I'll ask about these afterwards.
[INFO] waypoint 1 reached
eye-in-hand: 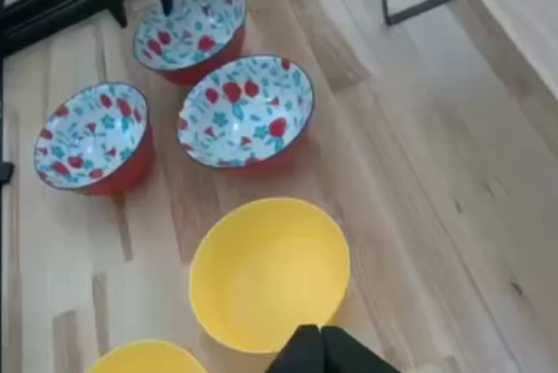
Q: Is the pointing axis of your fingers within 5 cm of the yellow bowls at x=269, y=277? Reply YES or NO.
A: NO
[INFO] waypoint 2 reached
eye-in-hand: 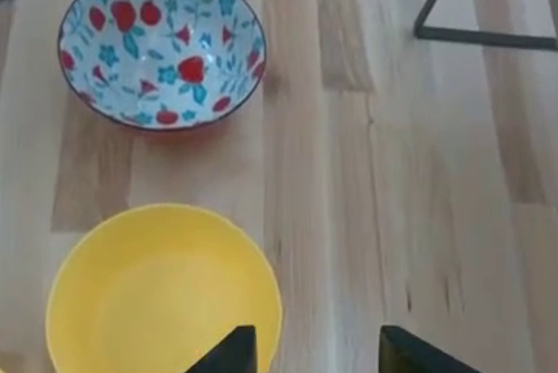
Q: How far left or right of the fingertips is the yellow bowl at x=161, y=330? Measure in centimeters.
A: left 7.4 cm
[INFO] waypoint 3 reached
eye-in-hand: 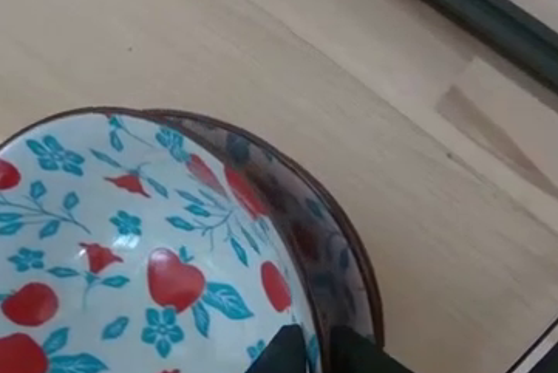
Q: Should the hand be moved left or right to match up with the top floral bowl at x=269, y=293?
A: left
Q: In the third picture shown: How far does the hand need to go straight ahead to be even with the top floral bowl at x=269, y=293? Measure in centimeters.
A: 3.0 cm
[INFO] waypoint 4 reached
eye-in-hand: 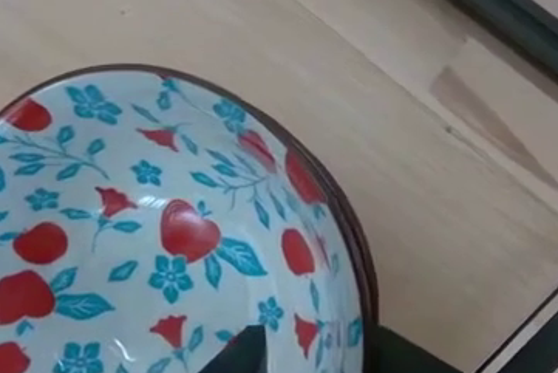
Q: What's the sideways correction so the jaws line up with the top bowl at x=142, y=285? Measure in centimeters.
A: left 5.0 cm
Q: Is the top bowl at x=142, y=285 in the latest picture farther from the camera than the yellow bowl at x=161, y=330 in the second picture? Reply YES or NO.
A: NO
